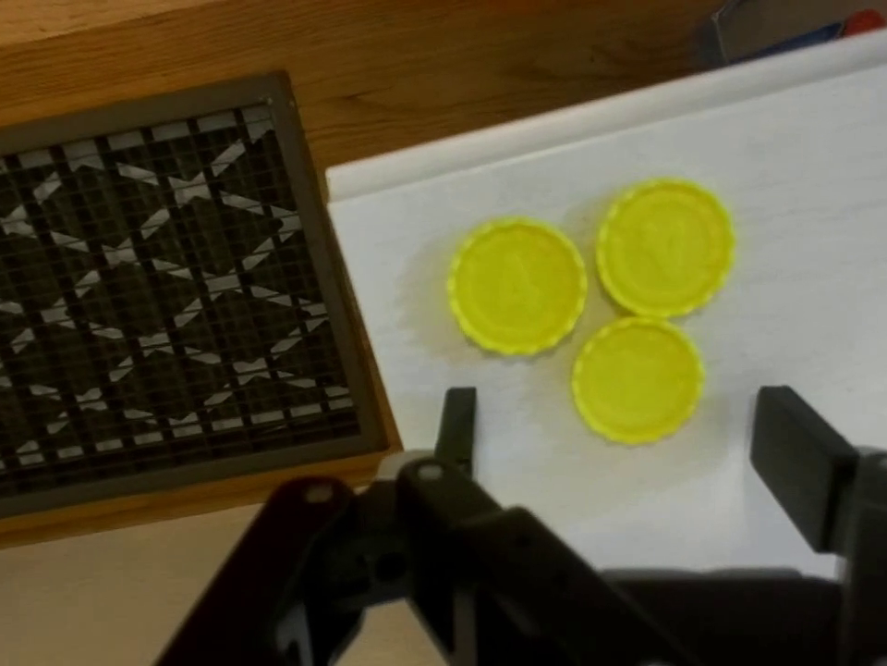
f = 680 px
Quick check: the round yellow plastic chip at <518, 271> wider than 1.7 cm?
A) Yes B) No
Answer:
A)
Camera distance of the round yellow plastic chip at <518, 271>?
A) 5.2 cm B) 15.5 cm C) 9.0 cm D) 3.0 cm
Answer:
B)
